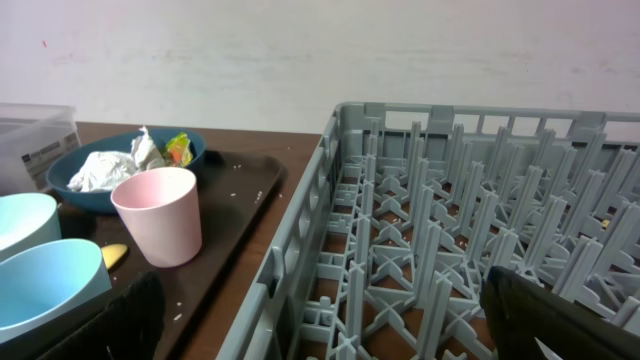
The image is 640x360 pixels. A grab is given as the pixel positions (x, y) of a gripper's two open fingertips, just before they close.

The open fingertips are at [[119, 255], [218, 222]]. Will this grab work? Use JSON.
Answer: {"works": false, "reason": "slips"}

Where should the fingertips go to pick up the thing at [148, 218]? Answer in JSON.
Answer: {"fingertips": [[112, 226], [207, 198]]}

